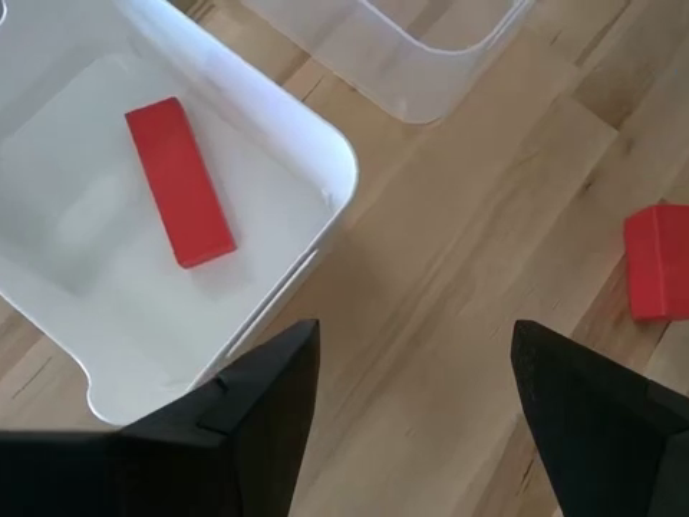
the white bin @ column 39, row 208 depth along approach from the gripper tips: 14.7 cm
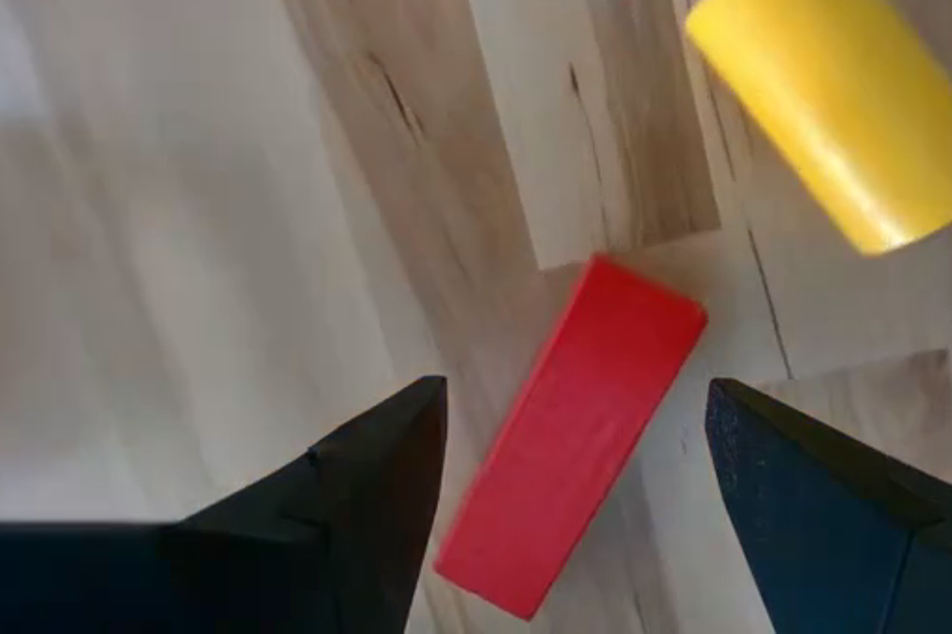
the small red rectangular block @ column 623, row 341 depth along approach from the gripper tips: 3.0 cm
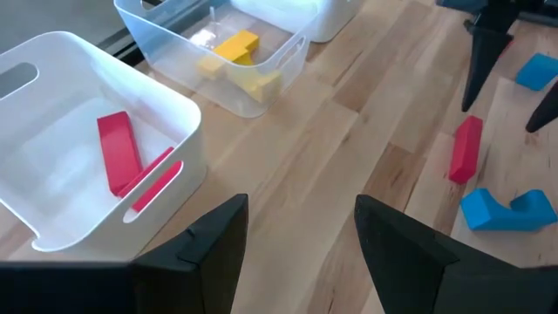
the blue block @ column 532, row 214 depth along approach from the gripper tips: 11.5 cm
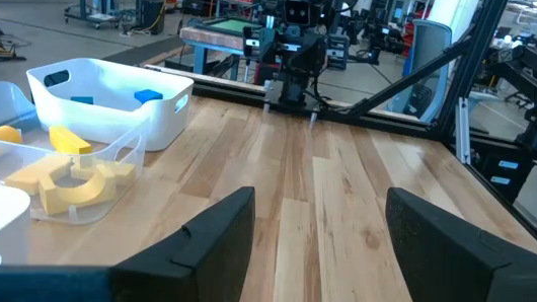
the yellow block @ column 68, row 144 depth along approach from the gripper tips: 25.6 cm
